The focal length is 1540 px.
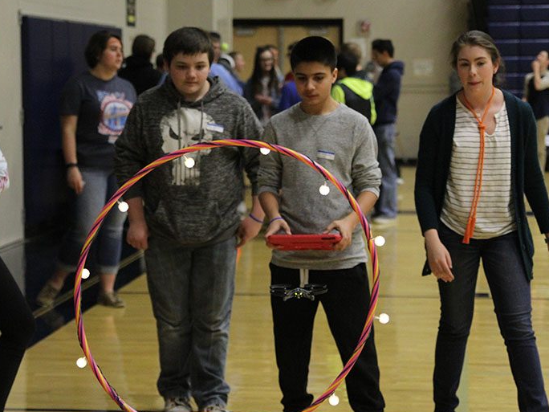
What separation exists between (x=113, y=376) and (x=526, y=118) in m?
2.93

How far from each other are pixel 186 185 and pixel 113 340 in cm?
294

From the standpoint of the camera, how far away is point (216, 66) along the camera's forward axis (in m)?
13.4

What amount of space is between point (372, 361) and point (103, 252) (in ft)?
14.4

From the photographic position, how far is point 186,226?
630cm

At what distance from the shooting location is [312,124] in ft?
19.3

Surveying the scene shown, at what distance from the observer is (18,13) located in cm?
1398

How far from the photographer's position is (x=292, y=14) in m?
27.8

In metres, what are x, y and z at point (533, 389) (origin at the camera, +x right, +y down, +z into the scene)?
(1.03, 0.73, 6.09)

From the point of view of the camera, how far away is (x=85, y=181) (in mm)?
10058

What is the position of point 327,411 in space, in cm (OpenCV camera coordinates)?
(24, 95, 712)

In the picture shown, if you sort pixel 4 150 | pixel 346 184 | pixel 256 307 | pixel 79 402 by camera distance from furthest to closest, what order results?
pixel 4 150 → pixel 256 307 → pixel 79 402 → pixel 346 184

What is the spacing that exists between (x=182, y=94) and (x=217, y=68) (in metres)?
6.90

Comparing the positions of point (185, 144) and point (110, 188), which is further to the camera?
point (110, 188)

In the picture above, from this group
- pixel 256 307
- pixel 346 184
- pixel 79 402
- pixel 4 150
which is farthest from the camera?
pixel 4 150

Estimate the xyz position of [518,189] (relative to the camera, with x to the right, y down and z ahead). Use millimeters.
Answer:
(964, -67, 6049)

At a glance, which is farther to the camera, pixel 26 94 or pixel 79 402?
pixel 26 94

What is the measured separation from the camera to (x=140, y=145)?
6441mm

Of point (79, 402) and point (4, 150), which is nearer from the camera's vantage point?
point (79, 402)

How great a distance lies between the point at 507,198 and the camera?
6.02 m

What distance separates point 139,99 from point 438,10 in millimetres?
21404

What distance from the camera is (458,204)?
19.9ft

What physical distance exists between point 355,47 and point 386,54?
2153mm
